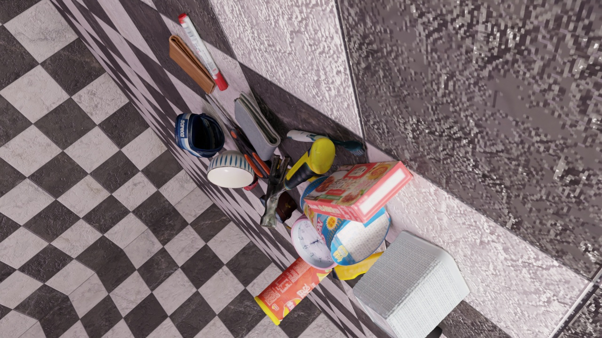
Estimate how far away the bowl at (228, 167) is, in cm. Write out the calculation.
Endpoints: (206, 173), (255, 173)
Actual size ≈ 12.0 cm
Size in the image = 255 - 206 = 49 px
Focal length ≈ 430 px
Depth = focal length · actual size / size in the image = 430 · 12.0 / 49 = 105.3 cm
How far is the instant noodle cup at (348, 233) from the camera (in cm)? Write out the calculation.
Endpoints: (318, 177), (367, 258)
Actual size ≈ 13.5 cm
Size in the image = √((367 - 318)² + (258 - 177)²) = 95 px
Depth = focal length · actual size / size in the image = 430 · 13.5 / 95 = 61.1 cm
